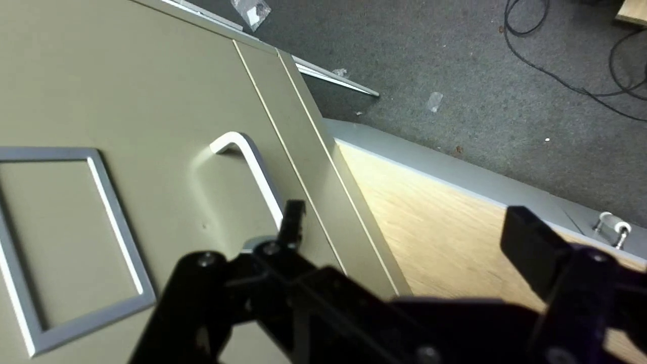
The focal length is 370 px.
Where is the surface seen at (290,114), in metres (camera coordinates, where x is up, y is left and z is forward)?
(0.075, 0.040, 0.418)

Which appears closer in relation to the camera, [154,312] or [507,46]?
[154,312]

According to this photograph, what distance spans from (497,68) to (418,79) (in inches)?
10.30

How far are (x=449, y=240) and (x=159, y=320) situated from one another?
38.7cm

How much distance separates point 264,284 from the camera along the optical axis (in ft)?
0.363

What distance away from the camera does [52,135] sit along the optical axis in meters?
0.189

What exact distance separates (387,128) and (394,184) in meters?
0.991

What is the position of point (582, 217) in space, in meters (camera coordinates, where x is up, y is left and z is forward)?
(-0.075, -0.535, 0.777)

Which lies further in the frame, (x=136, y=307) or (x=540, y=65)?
(x=540, y=65)

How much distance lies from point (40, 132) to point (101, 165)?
30 millimetres

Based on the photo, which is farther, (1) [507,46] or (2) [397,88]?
(2) [397,88]

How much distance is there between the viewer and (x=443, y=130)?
132.1 cm

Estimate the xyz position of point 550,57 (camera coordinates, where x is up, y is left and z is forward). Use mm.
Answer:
(392, -711, 1175)

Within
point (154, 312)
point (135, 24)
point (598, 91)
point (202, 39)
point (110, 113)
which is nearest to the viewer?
point (154, 312)

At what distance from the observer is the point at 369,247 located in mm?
413

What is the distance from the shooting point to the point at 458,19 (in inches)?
50.72

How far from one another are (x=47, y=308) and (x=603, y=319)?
185 mm

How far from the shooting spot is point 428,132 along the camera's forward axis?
1344mm

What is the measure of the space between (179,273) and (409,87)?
136.7 cm

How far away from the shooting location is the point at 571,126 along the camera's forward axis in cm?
115.9

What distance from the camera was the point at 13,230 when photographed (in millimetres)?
154

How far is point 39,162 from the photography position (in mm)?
176

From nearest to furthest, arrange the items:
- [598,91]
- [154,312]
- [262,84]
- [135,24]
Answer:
[154,312] < [135,24] < [262,84] < [598,91]
